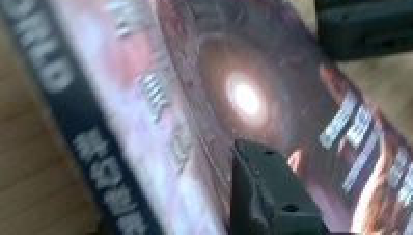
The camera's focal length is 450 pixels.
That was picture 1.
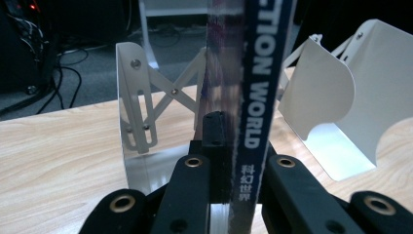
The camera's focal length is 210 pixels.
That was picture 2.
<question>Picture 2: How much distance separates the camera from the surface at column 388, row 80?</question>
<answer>11.4in.</answer>
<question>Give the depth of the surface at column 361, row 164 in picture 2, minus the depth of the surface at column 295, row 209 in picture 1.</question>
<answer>9.7in.</answer>
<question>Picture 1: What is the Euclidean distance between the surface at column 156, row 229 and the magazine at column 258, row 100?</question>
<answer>4.3in.</answer>
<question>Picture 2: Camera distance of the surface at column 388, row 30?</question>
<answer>11.0in.</answer>
